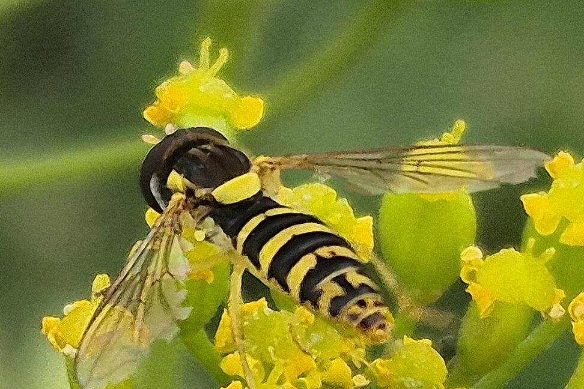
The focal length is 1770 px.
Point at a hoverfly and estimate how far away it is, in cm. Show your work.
Pixel: (265, 239)
Edges: (78, 347), (539, 152)
Size in the image = sqrt((539 - 78)^2 + (347 - 152)^2) = 501 px
True size: about 1.1 cm
Distance = focal length * true size / size in the image = 1770 * 1.1 / 501 = 3.9 cm
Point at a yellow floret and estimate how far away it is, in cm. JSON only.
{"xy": [583, 197], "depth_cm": 3.9}
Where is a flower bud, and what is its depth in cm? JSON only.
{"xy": [426, 234], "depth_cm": 4.0}
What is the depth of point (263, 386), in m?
0.04
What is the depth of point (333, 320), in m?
0.04
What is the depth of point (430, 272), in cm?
4.0
